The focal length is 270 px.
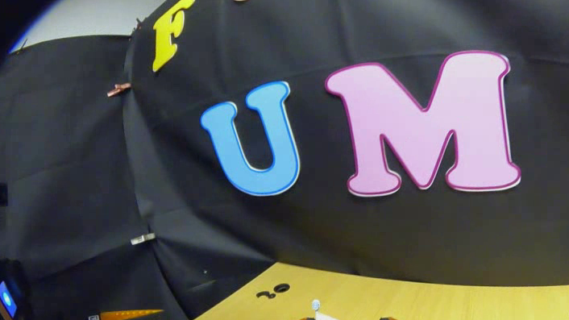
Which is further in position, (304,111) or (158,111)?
(158,111)

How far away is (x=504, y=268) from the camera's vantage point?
0.374 m

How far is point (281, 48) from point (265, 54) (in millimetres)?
47

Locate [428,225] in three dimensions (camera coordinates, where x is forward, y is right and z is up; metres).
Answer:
(0.474, 0.305, -0.151)

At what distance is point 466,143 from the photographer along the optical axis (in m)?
0.389

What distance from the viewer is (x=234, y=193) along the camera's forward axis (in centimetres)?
78.3

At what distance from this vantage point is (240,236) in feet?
2.899

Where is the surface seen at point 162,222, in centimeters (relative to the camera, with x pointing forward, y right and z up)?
(97.8, -52.7, -26.5)

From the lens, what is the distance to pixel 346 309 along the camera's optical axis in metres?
0.544

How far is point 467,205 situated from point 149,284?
1.158 m

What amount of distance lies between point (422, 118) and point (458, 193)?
0.605 feet

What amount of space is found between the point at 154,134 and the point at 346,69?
80.1cm

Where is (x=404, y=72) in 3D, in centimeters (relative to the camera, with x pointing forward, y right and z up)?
(42.9, 21.2, 20.0)

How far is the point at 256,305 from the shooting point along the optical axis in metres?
0.662

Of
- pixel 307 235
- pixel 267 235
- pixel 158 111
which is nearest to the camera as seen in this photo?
pixel 307 235

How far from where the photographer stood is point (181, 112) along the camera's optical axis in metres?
0.819

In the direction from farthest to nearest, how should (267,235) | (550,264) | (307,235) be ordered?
1. (267,235)
2. (307,235)
3. (550,264)

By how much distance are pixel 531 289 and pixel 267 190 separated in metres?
0.773

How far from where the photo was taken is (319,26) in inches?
19.88

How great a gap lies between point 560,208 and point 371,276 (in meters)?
0.564

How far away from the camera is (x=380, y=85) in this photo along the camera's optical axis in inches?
18.12

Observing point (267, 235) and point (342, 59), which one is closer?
point (342, 59)

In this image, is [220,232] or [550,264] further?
[220,232]
